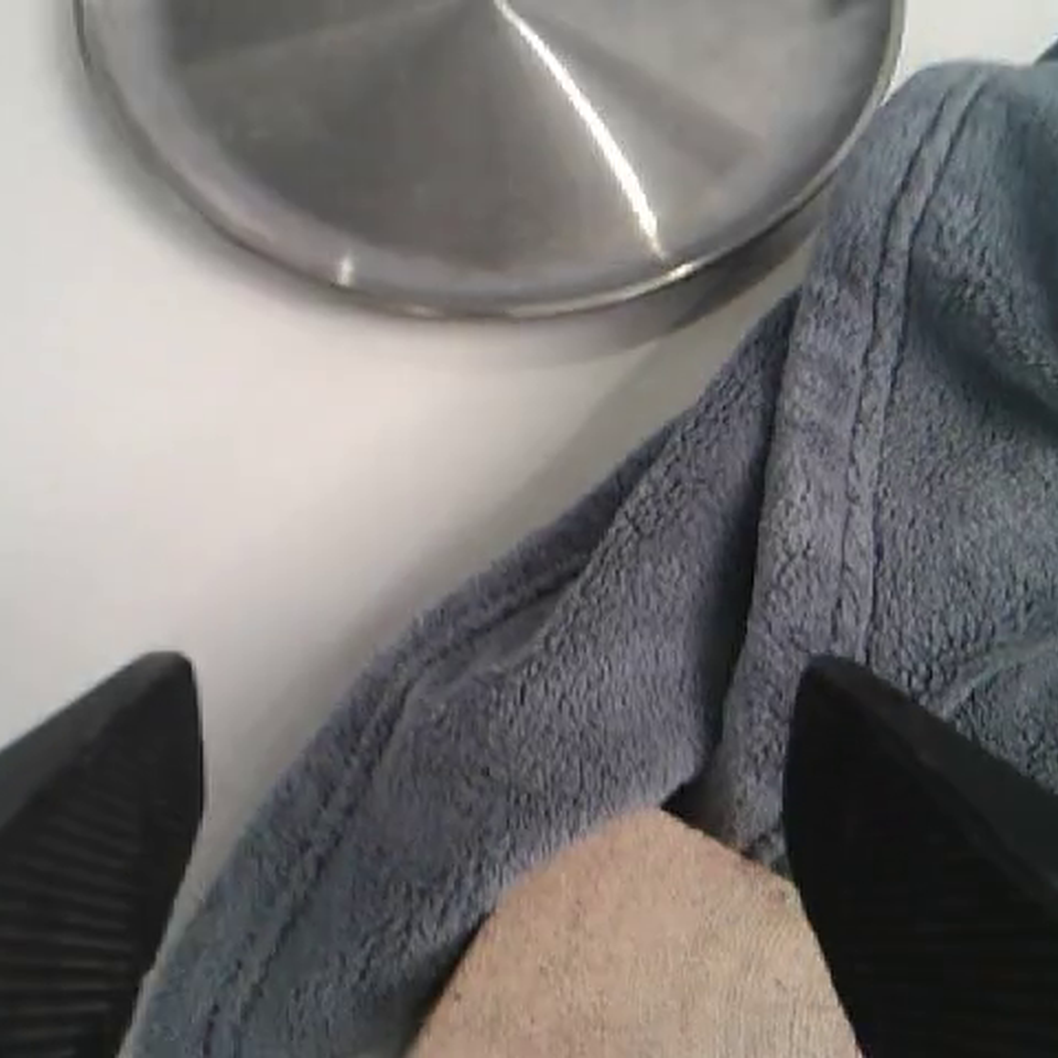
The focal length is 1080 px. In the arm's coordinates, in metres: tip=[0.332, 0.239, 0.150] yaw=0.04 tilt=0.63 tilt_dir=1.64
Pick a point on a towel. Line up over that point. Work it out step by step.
Towel: at (882, 483)
Going straight down, the gripper lands at: (488, 790)
Offset right in the picture: about 0.084 m
Offset up in the picture: about 0.065 m
Picture right, in the arm's axes = (cos(yaw), sin(yaw)) = (cos(0.04), sin(0.04)) = (0.999, 0.040)
Picture up, in the arm's axes = (-sin(yaw), cos(yaw)) = (-0.040, 0.999)
Move = offset right * picture right + offset up * picture up = 0.084 * (0.999, 0.040) + 0.065 * (-0.040, 0.999) = (0.081, 0.068) m
Target = tip + move = (0.332, 0.239) + (0.081, 0.068) = (0.413, 0.307) m
Length of the move = sqrt(0.081^2 + 0.068^2) = 0.106 m
Lined up before moving (within 0.02 m)? 0.106 >= 0.02, so no
